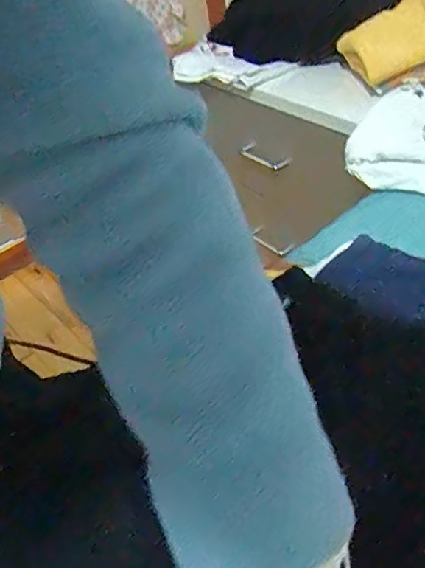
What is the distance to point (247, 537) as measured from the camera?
0.189 meters

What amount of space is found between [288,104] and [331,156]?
0.134 m

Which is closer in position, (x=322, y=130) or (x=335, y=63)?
(x=322, y=130)

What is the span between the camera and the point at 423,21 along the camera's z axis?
0.828 meters

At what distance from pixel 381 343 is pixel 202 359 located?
0.225m

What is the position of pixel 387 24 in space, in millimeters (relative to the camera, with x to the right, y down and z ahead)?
(295, -435, 873)

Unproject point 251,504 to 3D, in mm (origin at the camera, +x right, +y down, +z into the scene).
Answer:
(14, 78, 190)

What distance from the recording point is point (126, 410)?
22.0cm

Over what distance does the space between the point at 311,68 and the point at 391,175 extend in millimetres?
409

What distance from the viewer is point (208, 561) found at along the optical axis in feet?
0.646

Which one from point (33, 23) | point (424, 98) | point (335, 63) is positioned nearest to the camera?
point (33, 23)

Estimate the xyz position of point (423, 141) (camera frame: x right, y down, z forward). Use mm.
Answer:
(303, -204, 747)

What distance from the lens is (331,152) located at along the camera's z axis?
84.9 centimetres

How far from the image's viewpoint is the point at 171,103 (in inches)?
7.85

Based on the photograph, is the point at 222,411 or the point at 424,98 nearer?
the point at 222,411

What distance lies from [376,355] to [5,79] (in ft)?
0.970

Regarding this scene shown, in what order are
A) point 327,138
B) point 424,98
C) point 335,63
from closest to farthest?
1. point 424,98
2. point 327,138
3. point 335,63

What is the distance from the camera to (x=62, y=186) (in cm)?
21.3

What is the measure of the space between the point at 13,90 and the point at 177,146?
0.065 meters

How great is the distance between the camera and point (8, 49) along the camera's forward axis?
0.195 m

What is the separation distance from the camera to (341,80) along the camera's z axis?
929mm

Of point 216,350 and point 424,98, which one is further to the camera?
point 424,98

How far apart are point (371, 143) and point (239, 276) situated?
0.743 m
